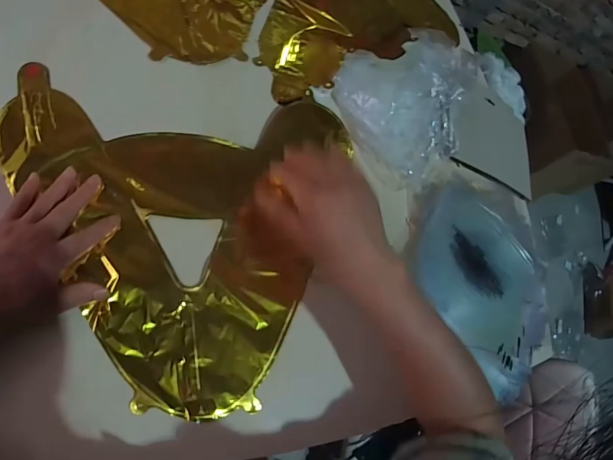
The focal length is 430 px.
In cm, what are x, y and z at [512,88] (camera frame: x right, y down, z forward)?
(70.2, -43.4, 124.1)

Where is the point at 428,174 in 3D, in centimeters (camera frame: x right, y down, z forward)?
(16.6, -7.0, 55.7)

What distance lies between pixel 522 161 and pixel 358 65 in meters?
0.350

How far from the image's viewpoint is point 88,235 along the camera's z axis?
1.100 feet

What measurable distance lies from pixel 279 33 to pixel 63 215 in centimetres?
36.1

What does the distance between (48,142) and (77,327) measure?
18.5 centimetres

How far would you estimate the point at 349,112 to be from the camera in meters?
0.522

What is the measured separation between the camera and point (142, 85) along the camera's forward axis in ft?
1.379

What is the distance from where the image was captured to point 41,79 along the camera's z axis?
0.369 meters

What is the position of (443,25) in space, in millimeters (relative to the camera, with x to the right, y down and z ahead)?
(273, -369, 708)

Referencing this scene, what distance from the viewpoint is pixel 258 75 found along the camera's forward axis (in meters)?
0.490

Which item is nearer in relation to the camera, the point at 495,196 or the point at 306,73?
the point at 306,73

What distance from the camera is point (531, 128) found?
1377 mm

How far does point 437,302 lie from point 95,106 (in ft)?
1.458

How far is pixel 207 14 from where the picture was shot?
483 millimetres

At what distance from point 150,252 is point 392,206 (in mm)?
294

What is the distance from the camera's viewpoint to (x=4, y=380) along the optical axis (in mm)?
276

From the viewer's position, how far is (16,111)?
34.9cm

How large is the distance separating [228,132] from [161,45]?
0.136m
